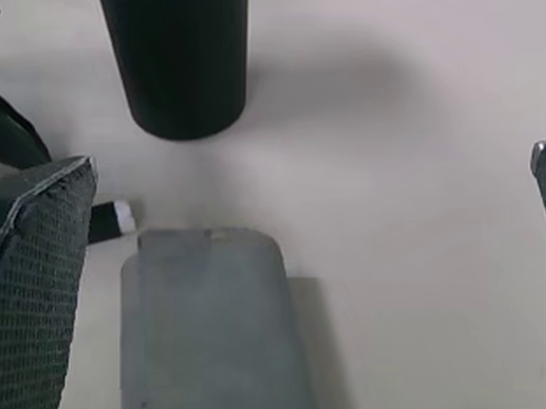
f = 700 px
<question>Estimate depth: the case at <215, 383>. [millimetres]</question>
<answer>206 mm</answer>
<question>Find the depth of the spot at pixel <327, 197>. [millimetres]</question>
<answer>301 mm</answer>
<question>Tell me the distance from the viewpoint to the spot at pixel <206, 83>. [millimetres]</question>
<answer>310 mm</answer>
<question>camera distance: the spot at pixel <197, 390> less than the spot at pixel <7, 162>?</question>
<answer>yes</answer>
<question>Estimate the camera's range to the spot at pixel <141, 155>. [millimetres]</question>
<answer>322 mm</answer>
